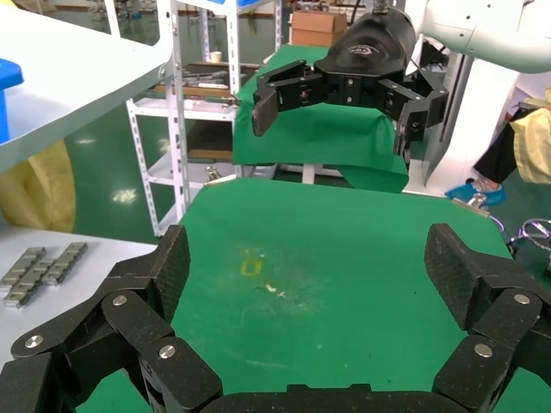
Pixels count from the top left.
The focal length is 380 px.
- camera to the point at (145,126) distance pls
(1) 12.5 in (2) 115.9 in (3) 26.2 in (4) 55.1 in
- 2
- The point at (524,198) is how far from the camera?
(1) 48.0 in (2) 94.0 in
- 2
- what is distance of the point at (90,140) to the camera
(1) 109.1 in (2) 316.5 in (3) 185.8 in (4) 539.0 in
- 1
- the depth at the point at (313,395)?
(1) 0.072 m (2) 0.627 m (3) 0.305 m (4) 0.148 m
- 1
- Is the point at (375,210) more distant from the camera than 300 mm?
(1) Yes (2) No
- 1
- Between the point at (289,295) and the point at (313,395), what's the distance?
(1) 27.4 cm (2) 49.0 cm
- 2
